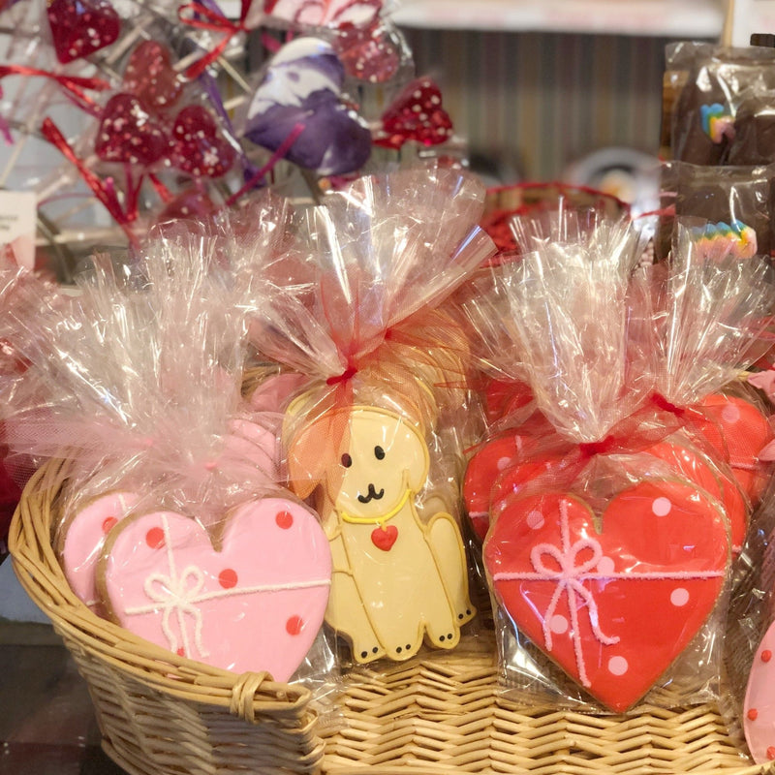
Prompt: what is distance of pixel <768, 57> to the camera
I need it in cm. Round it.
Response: Somewhere near 74 cm.

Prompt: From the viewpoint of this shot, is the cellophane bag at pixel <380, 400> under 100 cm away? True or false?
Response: true

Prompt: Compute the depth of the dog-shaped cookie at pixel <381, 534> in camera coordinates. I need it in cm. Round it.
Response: Its depth is about 62 cm.

